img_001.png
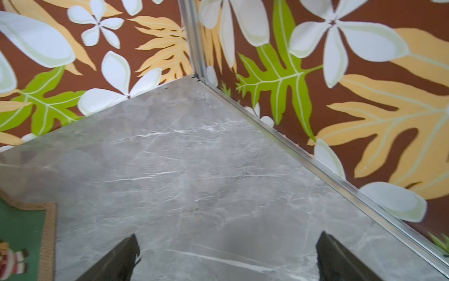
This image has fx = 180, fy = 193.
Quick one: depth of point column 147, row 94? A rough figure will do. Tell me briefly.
Maybe 49 centimetres.
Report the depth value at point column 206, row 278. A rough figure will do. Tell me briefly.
20 centimetres.
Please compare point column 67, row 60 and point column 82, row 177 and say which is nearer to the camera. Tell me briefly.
Point column 82, row 177, it seems.
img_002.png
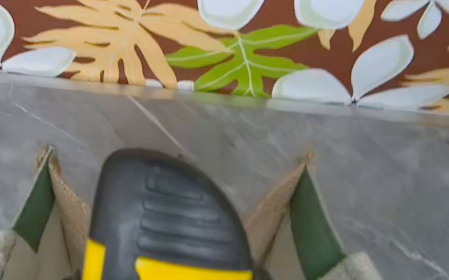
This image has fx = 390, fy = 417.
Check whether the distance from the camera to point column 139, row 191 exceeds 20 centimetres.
No
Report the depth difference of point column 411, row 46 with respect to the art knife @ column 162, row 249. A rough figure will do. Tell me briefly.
Estimated 44 centimetres.
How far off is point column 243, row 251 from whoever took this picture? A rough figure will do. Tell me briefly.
9 centimetres.
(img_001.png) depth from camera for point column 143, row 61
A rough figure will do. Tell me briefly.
It's about 49 centimetres away.
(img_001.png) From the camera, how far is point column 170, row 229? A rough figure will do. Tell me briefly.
Estimated at 24 centimetres.
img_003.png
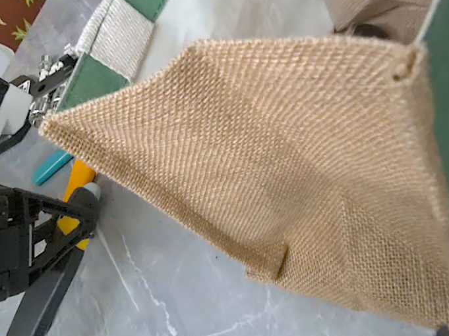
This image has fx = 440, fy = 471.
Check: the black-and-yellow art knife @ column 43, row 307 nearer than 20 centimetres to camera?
No
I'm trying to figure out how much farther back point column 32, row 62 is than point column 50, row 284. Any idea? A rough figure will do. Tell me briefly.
34 centimetres behind.
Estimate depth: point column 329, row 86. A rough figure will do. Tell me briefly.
Depth: 15 centimetres.
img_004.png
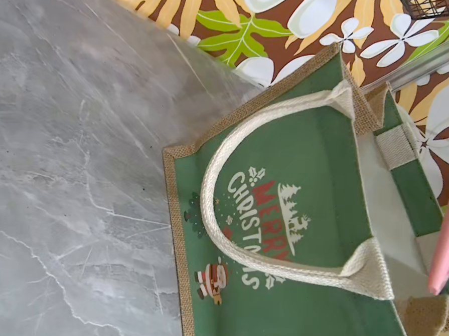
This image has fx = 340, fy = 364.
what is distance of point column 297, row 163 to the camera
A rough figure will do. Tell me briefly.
31 centimetres or so.
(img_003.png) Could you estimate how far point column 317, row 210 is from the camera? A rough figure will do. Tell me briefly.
Depth: 31 centimetres.
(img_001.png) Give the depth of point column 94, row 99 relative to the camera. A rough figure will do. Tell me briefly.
Depth: 47 centimetres.
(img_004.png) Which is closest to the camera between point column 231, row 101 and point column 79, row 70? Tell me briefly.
I'd say point column 79, row 70.
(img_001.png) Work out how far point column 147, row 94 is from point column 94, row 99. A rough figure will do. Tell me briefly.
The distance is about 13 centimetres.
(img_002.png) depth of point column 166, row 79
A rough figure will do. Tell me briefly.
Point column 166, row 79 sits about 53 centimetres away.
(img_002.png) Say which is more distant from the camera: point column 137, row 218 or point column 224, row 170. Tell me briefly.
Point column 224, row 170.
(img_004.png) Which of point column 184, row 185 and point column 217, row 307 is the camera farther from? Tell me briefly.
The farther one is point column 184, row 185.
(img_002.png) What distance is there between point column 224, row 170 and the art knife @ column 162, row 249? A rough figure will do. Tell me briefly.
Around 39 centimetres.
